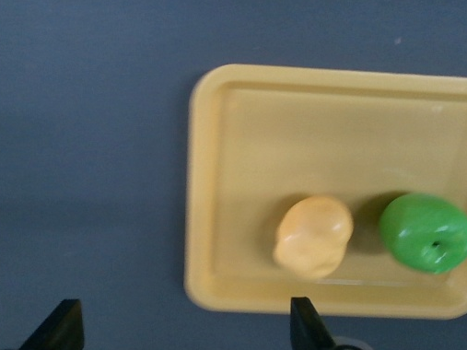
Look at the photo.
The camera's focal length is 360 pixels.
<question>left/right + up/down from the gripper axis to the tray @ (226, 145)
Use a full sentence.</question>
<answer>The end effector points straight at the tray @ (226, 145) after shifting 2.6 centimeters right and 8.5 centimeters up.</answer>
<question>Can you tell how far the tray @ (226, 145) is from the camera? Use a full sentence.</question>
<answer>Along the camera's viewing axis, the tray @ (226, 145) is 35.7 centimeters out.</answer>
<question>Is the potato @ (315, 236) leftward or rightward of the gripper? Use a full sentence.</question>
<answer>To center on the potato @ (315, 236), the arm must translate right.</answer>
<question>I'd like the distance from the camera to the potato @ (315, 236). Tell me briefly.</question>
<answer>Measured from the camera, the potato @ (315, 236) is 34.8 centimeters away.</answer>
